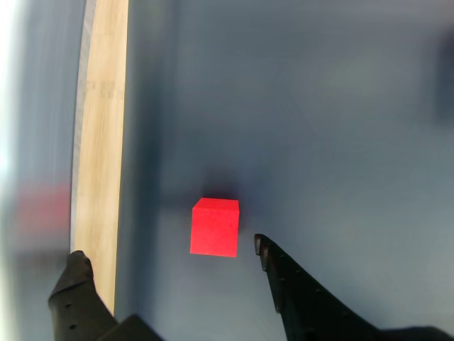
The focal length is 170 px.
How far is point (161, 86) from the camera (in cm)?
15.2
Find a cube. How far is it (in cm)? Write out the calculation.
Location: (215, 226)
Edge pixels: (191, 225), (237, 228)
Size in pixels = √((237 − 191)² + (228 − 225)²) = 46 px
Actual size ≈ 3.2 cm
Depth = focal length × actual size ÷ size in pixels = 170 × 3.2 ÷ 46 = 11.8 cm
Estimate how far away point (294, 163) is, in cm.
15.4
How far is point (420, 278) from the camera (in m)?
0.157
